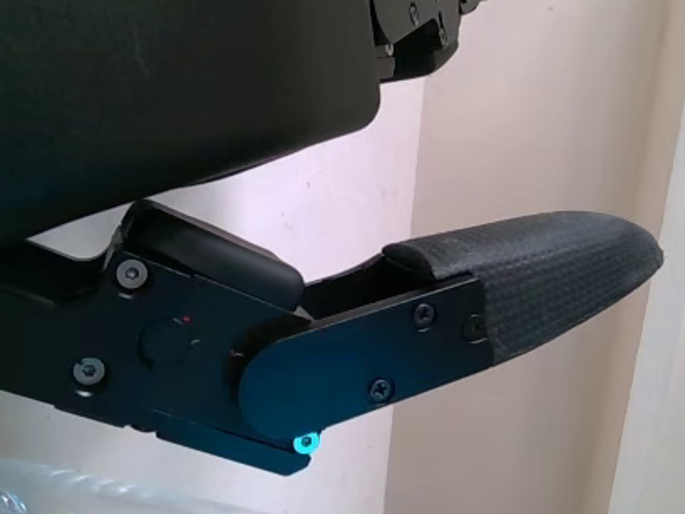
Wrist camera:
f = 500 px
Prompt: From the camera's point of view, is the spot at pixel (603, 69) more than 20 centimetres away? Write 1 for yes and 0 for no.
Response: 1

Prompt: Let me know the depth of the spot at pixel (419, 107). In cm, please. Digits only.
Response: 45.9

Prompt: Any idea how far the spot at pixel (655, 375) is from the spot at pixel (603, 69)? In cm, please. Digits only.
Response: 25.1

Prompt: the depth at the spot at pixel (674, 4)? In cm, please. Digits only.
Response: 39.4

